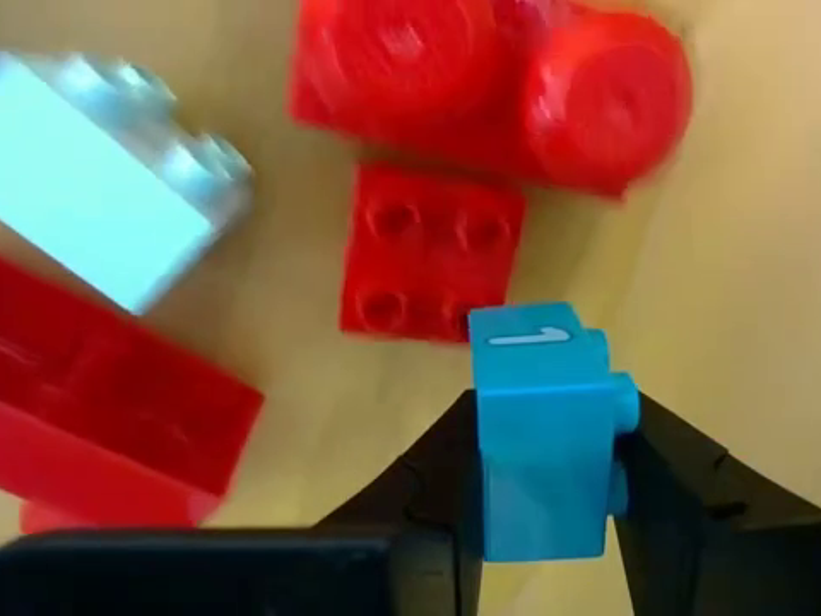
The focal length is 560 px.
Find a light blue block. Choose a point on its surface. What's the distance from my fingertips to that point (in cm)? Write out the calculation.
Where the fingertips would meet: pixel (540, 410), depth ≈ 11.0 cm
Light blue block: pixel (67, 153), depth ≈ 7.6 cm
Forward = object depth − fingertip depth = 7.6 − 11.0 = -3.4 cm
Right of the fingertips ≈ -6.9 cm
Down from the fingertips ≈ -4.1 cm
Straight-line distance = √(forward² + right² + down²) = √((-3.4)² + (-6.9)² + (-4.1)²) = 8.7 cm
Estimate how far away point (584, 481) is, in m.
0.082
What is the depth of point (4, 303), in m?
0.096
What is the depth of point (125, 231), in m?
0.082
